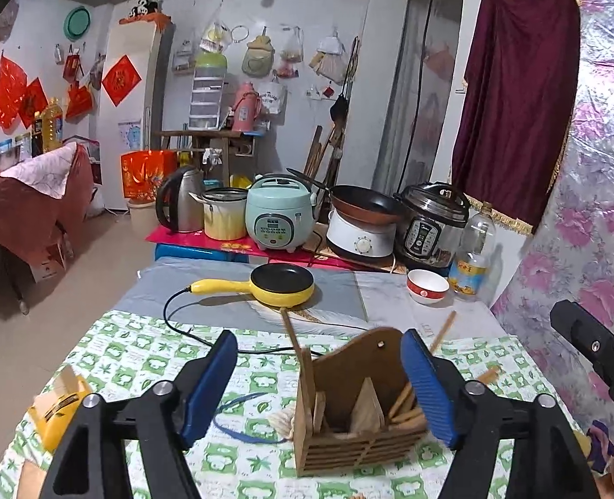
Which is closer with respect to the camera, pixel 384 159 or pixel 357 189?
pixel 357 189

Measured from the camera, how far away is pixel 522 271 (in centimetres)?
56.7

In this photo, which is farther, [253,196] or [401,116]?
[401,116]

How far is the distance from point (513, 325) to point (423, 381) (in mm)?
765

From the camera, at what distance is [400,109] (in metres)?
1.931

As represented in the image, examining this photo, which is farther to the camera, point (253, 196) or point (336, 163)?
point (336, 163)

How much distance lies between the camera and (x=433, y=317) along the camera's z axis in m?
0.611

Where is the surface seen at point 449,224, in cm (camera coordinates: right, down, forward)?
(44.8, -8.3, 77.1)

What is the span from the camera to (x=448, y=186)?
2.700ft

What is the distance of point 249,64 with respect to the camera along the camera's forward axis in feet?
5.869

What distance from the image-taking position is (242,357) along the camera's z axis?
1.390 feet

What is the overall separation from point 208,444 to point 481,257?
2.578 feet

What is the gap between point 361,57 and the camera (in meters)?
1.682

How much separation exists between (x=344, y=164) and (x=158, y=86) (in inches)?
69.44

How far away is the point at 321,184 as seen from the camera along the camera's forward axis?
855 millimetres

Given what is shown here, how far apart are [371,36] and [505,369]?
7.364 ft

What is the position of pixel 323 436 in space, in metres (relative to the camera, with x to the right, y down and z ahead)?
(0.013, 0.168, 0.202)
